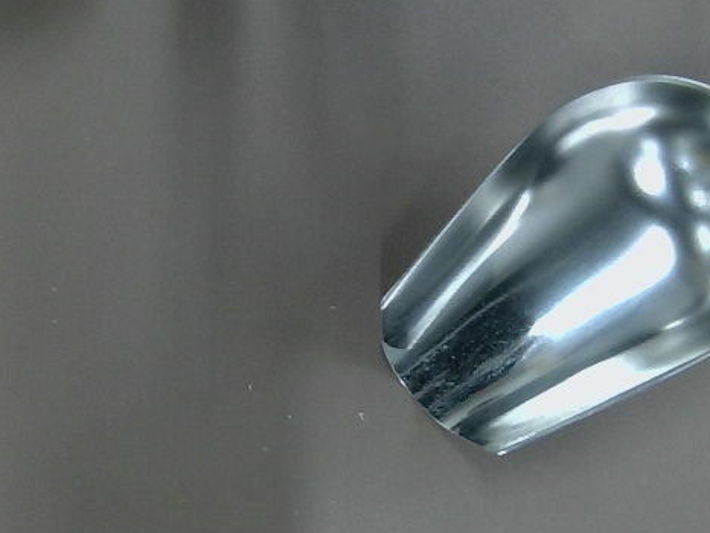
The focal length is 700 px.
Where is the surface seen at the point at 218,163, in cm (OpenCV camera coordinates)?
(-5.2, -3.9, 27.6)

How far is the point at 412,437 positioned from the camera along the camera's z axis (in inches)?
10.57

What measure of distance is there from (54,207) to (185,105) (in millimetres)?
63

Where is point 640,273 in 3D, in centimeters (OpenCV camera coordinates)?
(10.3, 0.2, 25.0)

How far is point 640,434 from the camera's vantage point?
0.872 ft

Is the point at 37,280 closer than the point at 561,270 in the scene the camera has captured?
No

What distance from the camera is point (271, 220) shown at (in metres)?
0.274

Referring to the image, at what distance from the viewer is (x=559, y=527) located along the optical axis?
0.870 feet

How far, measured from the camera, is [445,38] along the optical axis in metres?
0.276

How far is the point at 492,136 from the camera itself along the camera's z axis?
27.3 cm

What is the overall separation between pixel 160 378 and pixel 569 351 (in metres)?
0.154

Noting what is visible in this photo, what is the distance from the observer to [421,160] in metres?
0.274

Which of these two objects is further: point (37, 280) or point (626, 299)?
point (37, 280)

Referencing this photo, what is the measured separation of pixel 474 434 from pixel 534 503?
3.8 centimetres

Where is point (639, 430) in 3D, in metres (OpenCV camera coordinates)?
(0.110, 0.063, 0.266)

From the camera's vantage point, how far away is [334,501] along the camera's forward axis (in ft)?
0.879

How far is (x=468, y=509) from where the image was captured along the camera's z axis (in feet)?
0.875

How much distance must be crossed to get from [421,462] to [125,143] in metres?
0.167

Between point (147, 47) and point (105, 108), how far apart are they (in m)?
0.028

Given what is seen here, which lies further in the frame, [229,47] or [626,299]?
[229,47]
